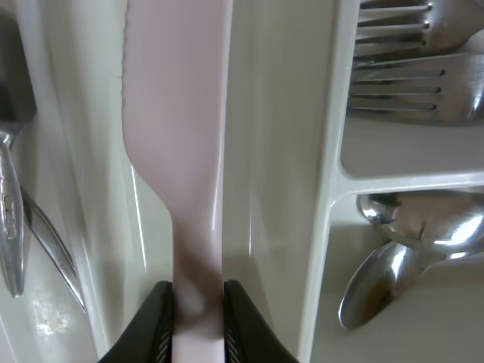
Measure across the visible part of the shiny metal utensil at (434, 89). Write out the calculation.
Real size ≈ 2.6 cm
Edges: (433, 58), (436, 123)
Apparent size = √((436 − 433)² + (123 − 58)²) = 65 px
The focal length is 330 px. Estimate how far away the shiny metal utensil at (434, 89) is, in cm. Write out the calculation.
Depth = focal length × real size ÷ apparent size = 330 × 2.6 ÷ 65 = 13.2 cm
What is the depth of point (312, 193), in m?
0.11
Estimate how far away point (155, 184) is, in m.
0.08
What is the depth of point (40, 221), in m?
0.15
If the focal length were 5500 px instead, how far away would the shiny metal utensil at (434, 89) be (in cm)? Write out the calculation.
Depth = focal length × real size ÷ apparent size = 5500 × 2.6 ÷ 65 = 220.0 cm
